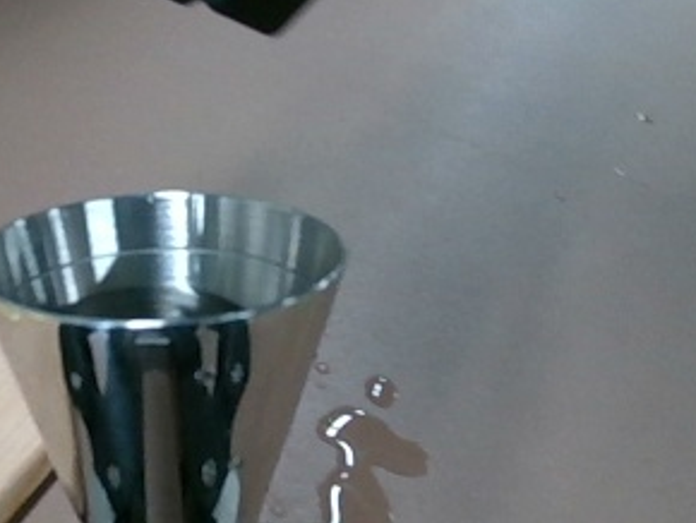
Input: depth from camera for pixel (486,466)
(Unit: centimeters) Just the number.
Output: 30.3
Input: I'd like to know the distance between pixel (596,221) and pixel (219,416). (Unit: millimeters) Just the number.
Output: 350
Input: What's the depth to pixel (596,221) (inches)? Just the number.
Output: 16.9
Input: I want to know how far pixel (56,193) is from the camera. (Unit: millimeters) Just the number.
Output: 344
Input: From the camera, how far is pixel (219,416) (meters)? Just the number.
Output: 0.104
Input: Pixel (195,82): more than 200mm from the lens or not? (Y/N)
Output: Y
